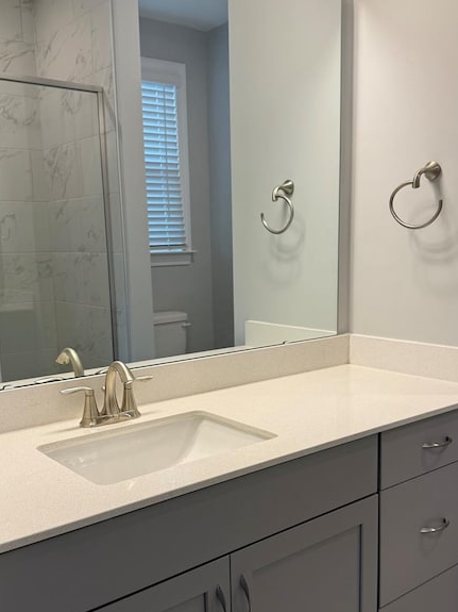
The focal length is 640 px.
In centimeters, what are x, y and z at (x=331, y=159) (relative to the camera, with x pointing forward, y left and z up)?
(213, -33, 47)

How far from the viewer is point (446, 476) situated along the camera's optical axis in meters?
1.67

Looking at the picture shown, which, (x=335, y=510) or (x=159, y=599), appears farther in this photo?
(x=335, y=510)

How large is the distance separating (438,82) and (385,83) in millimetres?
200

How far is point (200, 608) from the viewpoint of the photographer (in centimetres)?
117

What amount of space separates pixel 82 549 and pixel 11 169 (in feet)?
2.94

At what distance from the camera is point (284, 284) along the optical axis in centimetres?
209

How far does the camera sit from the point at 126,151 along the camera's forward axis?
1704 millimetres

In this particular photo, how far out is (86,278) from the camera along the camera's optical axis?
1.62 m

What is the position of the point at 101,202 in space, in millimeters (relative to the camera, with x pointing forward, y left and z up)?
(1660, 322, 258)

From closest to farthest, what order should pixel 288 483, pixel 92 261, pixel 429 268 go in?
1. pixel 288 483
2. pixel 92 261
3. pixel 429 268

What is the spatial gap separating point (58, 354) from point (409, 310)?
1071 millimetres

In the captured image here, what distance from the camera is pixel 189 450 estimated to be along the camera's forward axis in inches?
62.8

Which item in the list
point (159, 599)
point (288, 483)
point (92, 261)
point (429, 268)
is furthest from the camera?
point (429, 268)

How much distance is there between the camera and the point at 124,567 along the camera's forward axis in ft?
3.48

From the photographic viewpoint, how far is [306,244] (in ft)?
7.01

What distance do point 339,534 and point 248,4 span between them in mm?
1466

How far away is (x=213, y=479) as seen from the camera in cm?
115

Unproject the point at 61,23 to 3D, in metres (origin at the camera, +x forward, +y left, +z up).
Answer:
(1.55, 0.39, 0.65)

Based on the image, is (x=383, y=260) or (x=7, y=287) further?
(x=383, y=260)

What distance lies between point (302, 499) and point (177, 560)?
32 centimetres

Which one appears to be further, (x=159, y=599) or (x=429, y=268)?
(x=429, y=268)

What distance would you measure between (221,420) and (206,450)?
0.08 m
